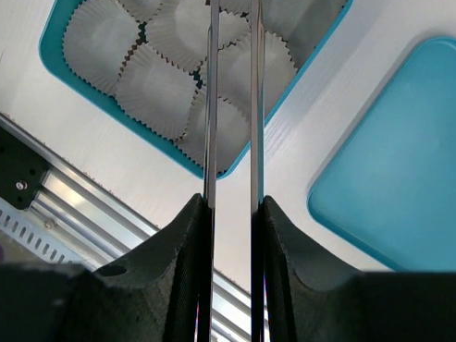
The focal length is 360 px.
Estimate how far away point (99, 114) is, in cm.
35.2
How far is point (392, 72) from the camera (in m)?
0.289
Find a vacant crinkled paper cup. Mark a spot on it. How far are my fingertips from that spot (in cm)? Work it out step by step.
Where the fingertips would meet: at (233, 200), depth ~ 14.9 cm
Vacant crinkled paper cup: at (102, 32), depth ~ 32.3 cm
Ahead = object depth - fingertip depth = 32.3 - 14.9 = 17.4 cm
Right of the fingertips ~ -12.1 cm
Down from the fingertips ~ -12.9 cm
Distance = sqrt(ahead**2 + right**2 + down**2) = sqrt(17.4**2 + (-12.1)**2 + (-12.9)**2) = 24.8 cm
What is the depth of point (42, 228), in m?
0.409
